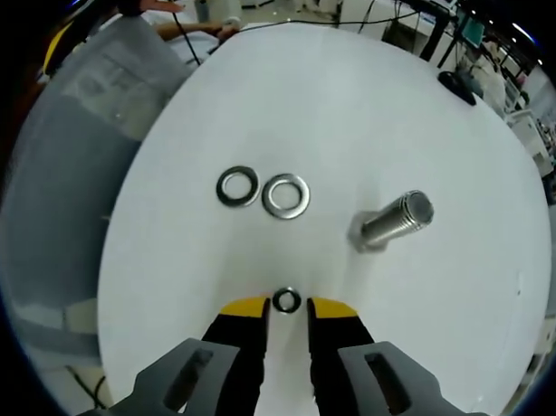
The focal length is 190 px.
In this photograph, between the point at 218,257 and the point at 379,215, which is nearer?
the point at 379,215

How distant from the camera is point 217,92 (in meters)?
0.189

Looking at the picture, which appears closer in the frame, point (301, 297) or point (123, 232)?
point (301, 297)

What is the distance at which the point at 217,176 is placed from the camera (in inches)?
5.97

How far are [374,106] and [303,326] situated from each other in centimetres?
22.3

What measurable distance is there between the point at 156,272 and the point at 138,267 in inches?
0.91

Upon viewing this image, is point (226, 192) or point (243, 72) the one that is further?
point (243, 72)

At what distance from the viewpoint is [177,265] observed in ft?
0.427

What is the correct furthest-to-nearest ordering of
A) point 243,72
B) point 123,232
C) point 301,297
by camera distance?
point 243,72
point 123,232
point 301,297

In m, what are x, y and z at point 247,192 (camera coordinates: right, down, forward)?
(-0.023, -0.012, 0.145)

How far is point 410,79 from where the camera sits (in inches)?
7.82

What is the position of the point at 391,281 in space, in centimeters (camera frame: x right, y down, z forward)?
(8.5, 5.5, 11.8)

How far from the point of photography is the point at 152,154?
6.56 inches

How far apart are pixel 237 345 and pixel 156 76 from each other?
0.315 meters

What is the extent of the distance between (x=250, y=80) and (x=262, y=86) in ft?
0.075

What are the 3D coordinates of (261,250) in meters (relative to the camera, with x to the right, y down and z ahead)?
(-0.012, 0.029, 0.131)

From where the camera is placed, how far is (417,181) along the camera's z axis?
143 millimetres

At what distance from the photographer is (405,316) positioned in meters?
0.108

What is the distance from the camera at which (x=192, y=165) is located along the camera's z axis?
0.515 ft

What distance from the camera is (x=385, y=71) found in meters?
0.200

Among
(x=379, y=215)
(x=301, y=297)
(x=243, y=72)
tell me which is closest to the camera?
(x=379, y=215)

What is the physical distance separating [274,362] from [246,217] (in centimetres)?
11.1

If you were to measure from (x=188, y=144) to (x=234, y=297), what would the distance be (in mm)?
144
